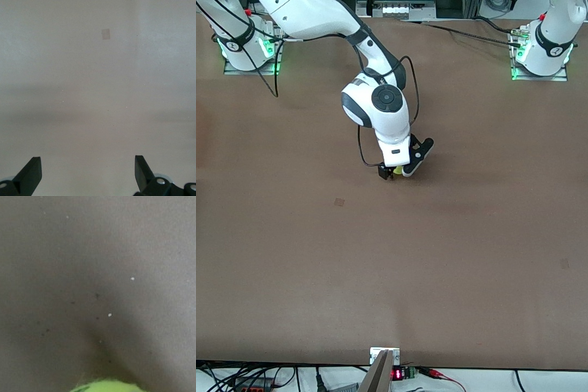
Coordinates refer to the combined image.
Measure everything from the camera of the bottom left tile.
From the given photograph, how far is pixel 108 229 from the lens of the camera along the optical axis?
174mm

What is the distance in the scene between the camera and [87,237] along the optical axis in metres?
0.18

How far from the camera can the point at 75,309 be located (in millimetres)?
176

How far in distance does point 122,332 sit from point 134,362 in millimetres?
17

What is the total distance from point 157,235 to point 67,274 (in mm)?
50

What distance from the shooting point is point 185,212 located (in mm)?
167

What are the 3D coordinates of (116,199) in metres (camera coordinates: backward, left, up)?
(-0.174, -0.010, 0.048)

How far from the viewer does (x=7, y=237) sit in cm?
18.3

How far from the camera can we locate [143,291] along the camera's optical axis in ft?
0.56

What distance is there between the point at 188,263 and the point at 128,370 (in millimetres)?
63

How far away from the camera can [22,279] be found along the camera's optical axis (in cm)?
18.1

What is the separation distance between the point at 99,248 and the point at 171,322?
5.2 cm

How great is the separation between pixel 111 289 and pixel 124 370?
4.2 centimetres

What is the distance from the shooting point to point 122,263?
172mm

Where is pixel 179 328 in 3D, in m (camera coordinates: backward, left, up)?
(-0.166, -0.042, -0.018)

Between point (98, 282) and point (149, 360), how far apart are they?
0.05m

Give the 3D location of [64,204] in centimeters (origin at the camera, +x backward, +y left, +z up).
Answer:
(-17.8, 1.6, 4.6)

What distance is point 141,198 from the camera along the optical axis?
0.17m
